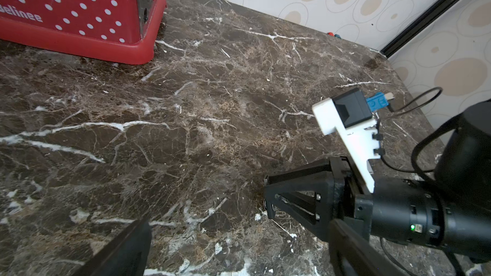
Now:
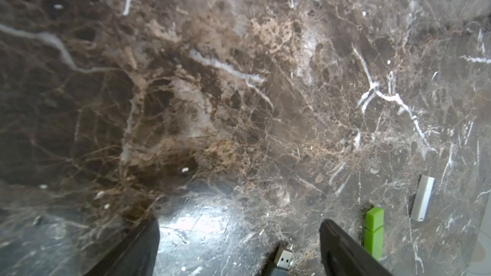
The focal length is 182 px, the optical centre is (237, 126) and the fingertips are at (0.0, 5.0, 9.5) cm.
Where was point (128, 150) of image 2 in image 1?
[187, 150]
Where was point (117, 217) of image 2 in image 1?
[187, 174]
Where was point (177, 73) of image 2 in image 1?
[197, 124]
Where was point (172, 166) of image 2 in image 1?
[203, 154]
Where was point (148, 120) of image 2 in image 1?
[192, 139]
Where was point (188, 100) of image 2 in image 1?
[203, 131]
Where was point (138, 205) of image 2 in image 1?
[194, 169]
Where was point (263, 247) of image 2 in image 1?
[255, 189]
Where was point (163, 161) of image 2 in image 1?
[199, 152]
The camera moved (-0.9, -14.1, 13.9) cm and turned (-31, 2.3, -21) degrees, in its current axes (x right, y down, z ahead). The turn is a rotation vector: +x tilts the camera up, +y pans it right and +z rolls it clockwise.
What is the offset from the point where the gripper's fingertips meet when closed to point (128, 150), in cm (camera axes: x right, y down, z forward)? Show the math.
Match in image 1: (187, 150)
Lens distortion: small
With the camera's turn undone = (187, 150) rotated by (31, -2.3, 21) degrees = (187, 24)
Disparity in y = 24 - 150 = -126 px
Pixels from centre = 24 - 126 = -102 px
Depth = (focal length × move down - pixels from centre × move ahead) / disparity = (182 × (-14.1) - (-102) × 13.9) / (-126) = (-2566.2 - (-1417.8)) / (-126) = -1148.4 / (-126) = 9.1 cm
Right of the camera = (x - centre x) × depth / focal length = (128 - 237) × 9.1 / 182 = -5.5 cm
Down from the camera = (y - centre y) × depth / focal length = (150 - 126) × 9.1 / 182 = 1.2 cm
Offset = (right, down, depth) - fingertips = (-5.5, 1.2, 9.1) - (0.0, 5.0, 9.5) = (-5.5, -3.8, -0.4) cm
Between the fingers? no
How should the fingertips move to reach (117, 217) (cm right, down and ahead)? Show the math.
Match in image 1: (187, 174)
Lens distortion: small
With the camera's turn undone = (187, 174) rotated by (31, -2.3, 21) degrees = (181, 51)
Disparity in y = 51 - 217 = -166 px
Pixels from centre = 51 - 126 = -75 px
Depth = (focal length × move down - pixels from centre × move ahead) / disparity = (182 × (-14.1) - (-75) × 13.9) / (-166) = (-2566.2 - (-1042.5)) / (-166) = -1523.7 / (-166) = 9.2 cm
Right of the camera ≈ -6.1 cm
Down from the camera ≈ 4.4 cm
Offset = (right, down, depth) - fingertips = (-6.1, 4.4, 9.2) - (0.0, 5.0, 9.5) = (-6.1, -0.6, -0.3) cm
Between the fingers? no
